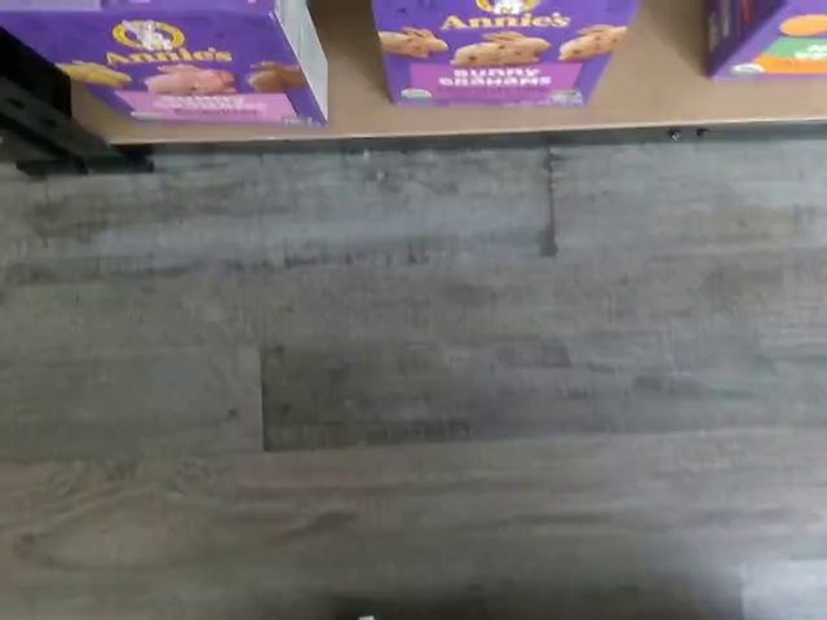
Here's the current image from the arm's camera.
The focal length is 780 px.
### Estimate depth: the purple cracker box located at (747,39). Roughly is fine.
0.48 m

